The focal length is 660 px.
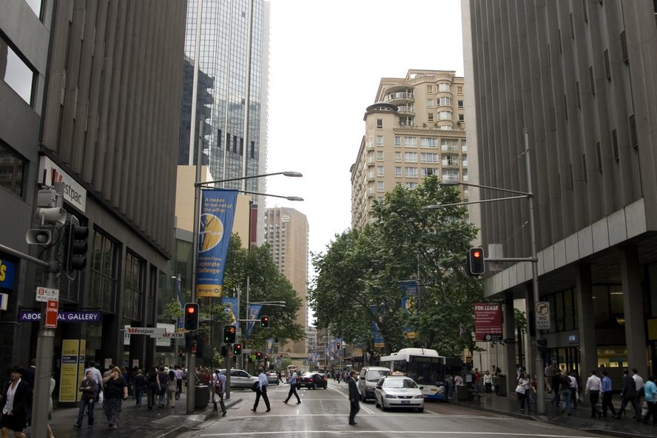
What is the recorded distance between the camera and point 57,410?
81.1ft

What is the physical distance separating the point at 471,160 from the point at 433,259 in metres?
23.2

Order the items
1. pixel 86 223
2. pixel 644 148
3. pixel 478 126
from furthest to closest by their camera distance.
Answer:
pixel 478 126, pixel 86 223, pixel 644 148

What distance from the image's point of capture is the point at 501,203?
41.6m

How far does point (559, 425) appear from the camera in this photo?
22469mm

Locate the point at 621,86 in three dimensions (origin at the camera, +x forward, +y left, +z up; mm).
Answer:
(24913, -11023, 4989)

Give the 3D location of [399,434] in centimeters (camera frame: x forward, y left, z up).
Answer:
(1793, -191, -583)

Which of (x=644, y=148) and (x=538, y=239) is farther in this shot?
(x=538, y=239)

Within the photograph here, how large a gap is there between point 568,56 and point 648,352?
15.3 metres

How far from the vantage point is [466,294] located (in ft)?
153

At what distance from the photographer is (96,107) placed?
28.0 meters

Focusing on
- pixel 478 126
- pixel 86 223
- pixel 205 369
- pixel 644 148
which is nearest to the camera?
pixel 644 148

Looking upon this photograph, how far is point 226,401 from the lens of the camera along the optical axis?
3491 centimetres

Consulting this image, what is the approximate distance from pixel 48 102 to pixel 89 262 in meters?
7.73

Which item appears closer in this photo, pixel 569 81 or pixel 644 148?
pixel 644 148

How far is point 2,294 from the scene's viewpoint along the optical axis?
17.3 m

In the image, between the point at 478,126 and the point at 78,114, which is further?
the point at 478,126

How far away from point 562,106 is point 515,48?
8605 mm

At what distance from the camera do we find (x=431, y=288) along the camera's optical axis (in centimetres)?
4808

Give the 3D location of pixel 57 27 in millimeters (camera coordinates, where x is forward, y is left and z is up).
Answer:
(24213, 9864, 6956)

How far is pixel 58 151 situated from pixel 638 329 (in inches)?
885

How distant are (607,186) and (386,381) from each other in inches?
479

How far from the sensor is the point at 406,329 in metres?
48.9
